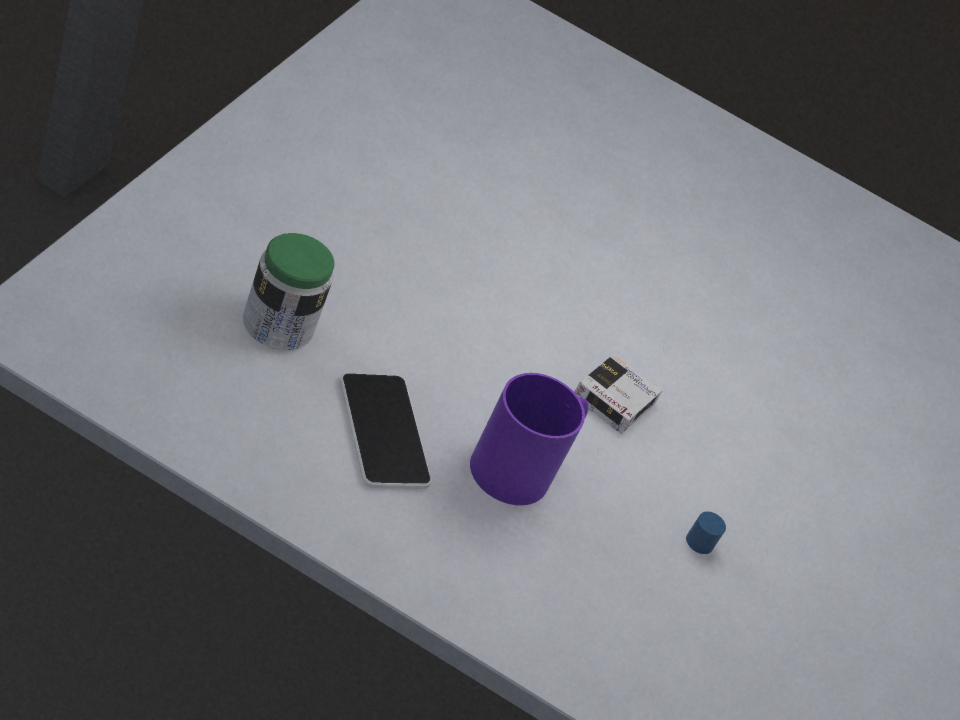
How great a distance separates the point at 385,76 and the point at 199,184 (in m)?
0.381

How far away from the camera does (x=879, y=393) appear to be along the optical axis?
2.092 m

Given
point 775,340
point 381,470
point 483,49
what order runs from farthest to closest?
point 483,49, point 775,340, point 381,470

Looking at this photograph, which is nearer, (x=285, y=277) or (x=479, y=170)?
(x=285, y=277)

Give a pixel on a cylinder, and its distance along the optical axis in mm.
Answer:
(706,532), 1777 mm

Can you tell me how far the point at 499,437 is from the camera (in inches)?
67.55

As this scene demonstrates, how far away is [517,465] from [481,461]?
49 millimetres

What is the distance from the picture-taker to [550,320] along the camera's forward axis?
1.988 metres

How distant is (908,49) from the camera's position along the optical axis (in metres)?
4.745

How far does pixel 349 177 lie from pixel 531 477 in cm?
52.2

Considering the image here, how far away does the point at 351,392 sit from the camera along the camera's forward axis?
1788 mm

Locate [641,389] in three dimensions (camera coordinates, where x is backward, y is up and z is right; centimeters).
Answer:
(-191.5, -3.4, 18.6)

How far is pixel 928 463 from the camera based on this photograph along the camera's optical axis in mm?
2028

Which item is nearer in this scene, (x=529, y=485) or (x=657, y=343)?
(x=529, y=485)

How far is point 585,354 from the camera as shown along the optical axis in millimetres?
1966

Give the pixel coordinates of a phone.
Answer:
(385, 431)

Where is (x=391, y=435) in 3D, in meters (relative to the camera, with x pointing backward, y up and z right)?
(-1.763, -0.080, -0.094)

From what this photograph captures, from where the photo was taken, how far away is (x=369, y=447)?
5.712 feet

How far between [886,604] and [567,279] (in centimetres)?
54.7
